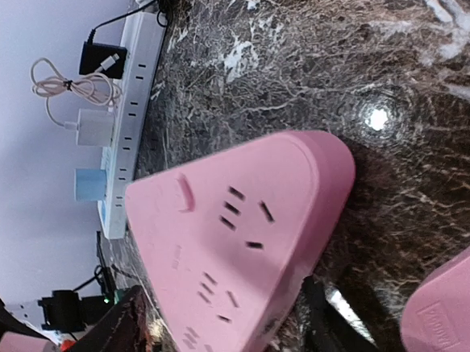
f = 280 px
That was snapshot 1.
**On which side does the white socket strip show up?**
Left.

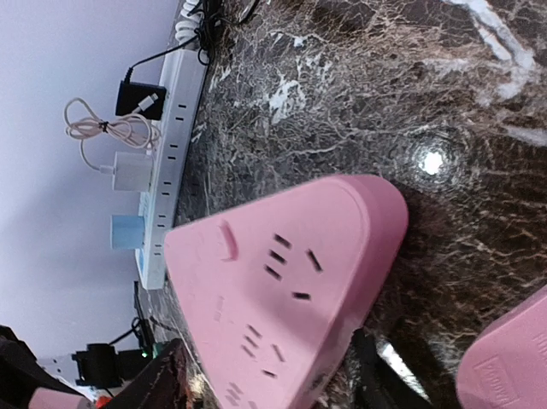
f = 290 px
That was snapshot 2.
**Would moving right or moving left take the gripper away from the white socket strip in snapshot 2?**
Right.

